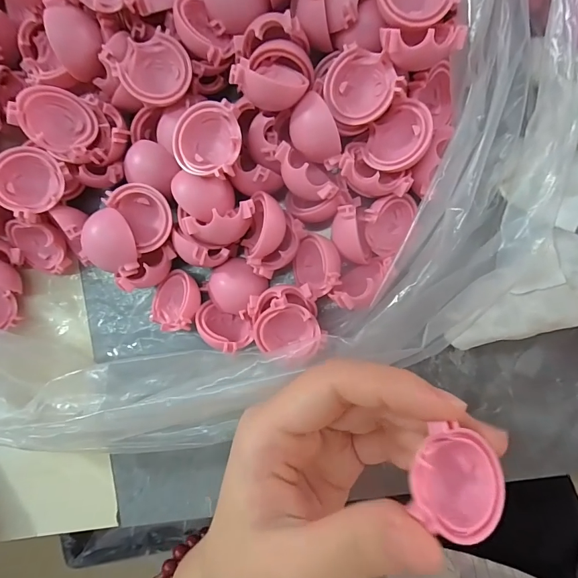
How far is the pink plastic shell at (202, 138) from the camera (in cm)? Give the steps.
Opposite edges: (207, 100), (207, 176)
Real span ≈ 3.2 cm
Span in the image = 176 - 100 = 76 px
Focal length ≈ 390 px
Depth = focal length × real span / span in the image = 390 × 3.2 / 76 = 16.4 cm
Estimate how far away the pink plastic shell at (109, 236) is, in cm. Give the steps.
Opposite edges: (110, 207), (110, 272)
Real span ≈ 2.9 cm
Span in the image = 272 - 207 = 65 px
Depth = focal length × real span / span in the image = 390 × 2.9 / 65 = 17.4 cm
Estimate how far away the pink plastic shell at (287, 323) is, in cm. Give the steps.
Opposite edges: (252, 331), (321, 331)
Real span ≈ 3.1 cm
Span in the image = 321 - 252 = 69 px
Depth = focal length × real span / span in the image = 390 × 3.1 / 69 = 17.5 cm
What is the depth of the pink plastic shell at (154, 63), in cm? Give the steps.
Opposite edges: (157, 29), (157, 106)
Real span ≈ 3.3 cm
Span in the image = 106 - 29 = 77 px
Depth = focal length × real span / span in the image = 390 × 3.3 / 77 = 16.7 cm
